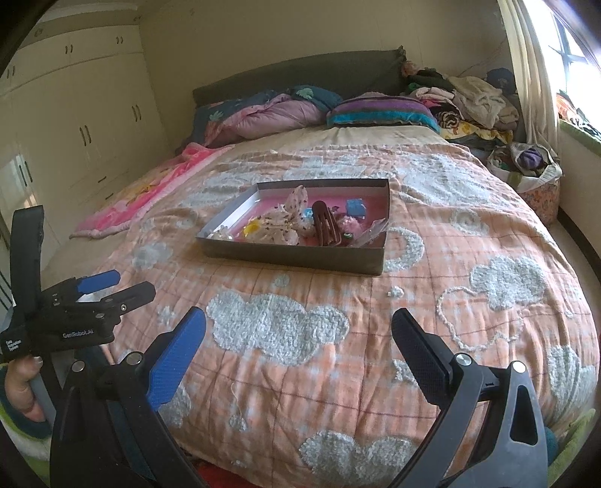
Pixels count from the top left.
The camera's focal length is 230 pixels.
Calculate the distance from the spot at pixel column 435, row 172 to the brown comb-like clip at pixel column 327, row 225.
About 15.1 inches

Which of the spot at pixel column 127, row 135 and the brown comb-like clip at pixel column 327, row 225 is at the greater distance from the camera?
The spot at pixel column 127, row 135

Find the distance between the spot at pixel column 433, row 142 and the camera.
About 28.8 inches

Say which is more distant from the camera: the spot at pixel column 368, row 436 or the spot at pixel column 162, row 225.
The spot at pixel column 162, row 225

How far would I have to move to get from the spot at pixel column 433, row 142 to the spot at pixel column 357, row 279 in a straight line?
About 31.1 inches

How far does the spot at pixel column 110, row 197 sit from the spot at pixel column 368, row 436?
About 107.1 inches

